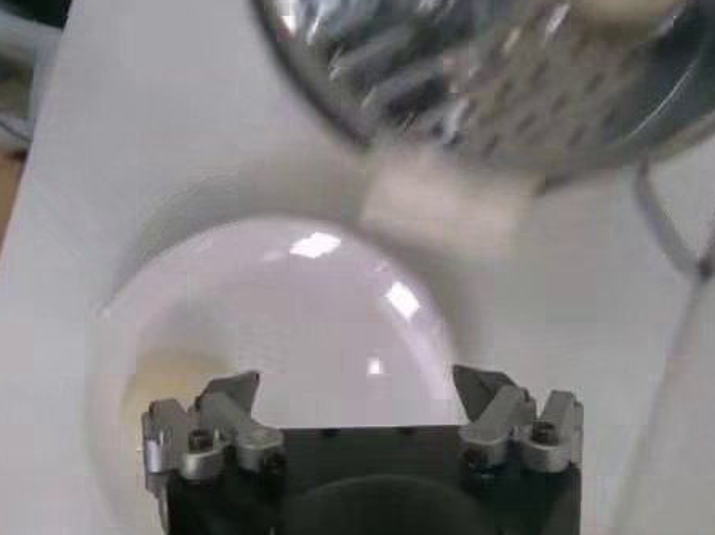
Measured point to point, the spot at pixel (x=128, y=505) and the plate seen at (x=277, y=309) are 20.4 cm apart.
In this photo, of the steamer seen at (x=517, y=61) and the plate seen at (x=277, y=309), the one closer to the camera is the steamer.
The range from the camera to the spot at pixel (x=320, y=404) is 45.5 cm.
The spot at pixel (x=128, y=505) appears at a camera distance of 42.9 cm.
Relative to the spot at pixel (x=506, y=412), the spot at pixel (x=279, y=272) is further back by 27.2 cm.
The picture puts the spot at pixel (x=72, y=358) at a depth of 43.6 cm.
